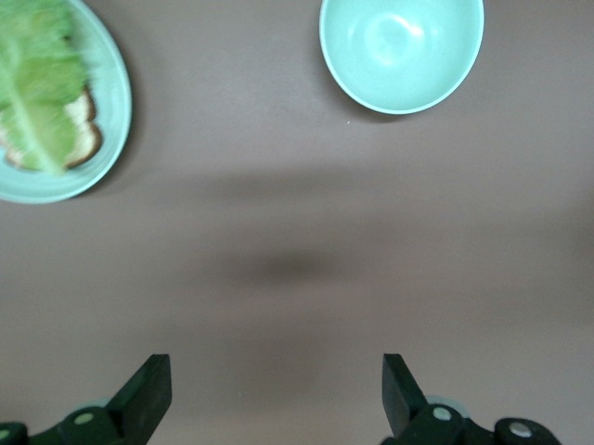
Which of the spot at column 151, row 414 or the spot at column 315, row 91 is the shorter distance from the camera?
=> the spot at column 151, row 414
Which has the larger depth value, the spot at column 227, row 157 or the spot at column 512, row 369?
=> the spot at column 512, row 369
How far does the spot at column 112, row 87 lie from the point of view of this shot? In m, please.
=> roughly 0.335 metres
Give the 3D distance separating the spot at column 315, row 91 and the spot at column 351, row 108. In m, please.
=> roughly 0.040 metres
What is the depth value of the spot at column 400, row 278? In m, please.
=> roughly 0.405 metres
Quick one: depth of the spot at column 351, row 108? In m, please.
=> roughly 0.358 metres
